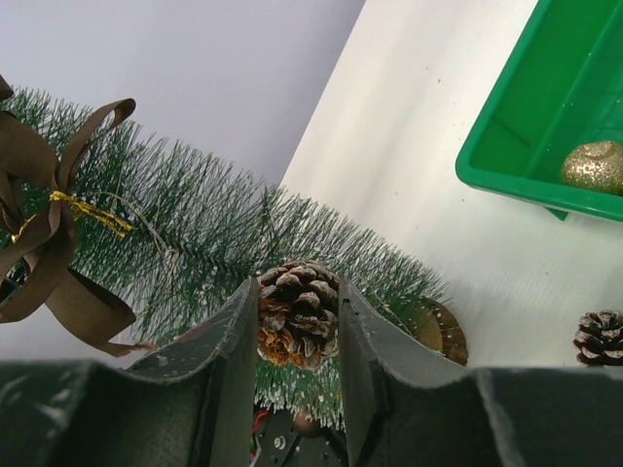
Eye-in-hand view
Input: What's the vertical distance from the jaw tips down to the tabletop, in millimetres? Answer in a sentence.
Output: The tips are 189 millimetres up.
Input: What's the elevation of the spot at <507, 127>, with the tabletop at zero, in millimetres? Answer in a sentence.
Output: It's 41 millimetres up.
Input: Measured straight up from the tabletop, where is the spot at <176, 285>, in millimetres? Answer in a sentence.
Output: It's 211 millimetres up.
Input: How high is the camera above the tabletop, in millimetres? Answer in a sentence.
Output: It's 268 millimetres up.
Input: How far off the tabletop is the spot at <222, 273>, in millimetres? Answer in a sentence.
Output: It's 189 millimetres up.
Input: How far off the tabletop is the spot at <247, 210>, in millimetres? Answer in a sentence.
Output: It's 192 millimetres up.
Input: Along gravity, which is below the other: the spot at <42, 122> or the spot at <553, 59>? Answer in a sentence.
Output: It's the spot at <553, 59>.
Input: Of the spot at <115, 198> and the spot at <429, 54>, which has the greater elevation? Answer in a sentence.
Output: The spot at <115, 198> is higher.
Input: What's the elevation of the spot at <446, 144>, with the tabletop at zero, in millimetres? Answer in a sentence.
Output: Its height is 0 millimetres.
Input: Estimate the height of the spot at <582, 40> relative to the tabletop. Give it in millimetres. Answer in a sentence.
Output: Its height is 19 millimetres.
